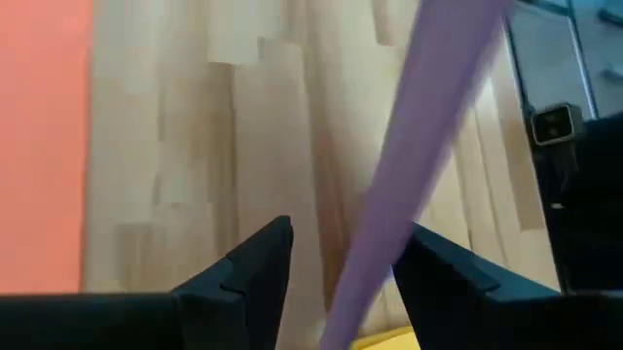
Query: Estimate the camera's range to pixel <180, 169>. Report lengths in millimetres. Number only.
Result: 241
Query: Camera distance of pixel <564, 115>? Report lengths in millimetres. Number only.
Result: 383
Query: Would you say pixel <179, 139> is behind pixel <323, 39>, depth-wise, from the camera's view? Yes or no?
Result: No
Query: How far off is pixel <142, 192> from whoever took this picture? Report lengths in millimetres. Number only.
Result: 228
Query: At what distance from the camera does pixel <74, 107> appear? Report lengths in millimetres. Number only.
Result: 221
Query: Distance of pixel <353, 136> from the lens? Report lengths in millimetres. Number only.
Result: 310
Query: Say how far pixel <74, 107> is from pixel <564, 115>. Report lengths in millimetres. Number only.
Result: 504
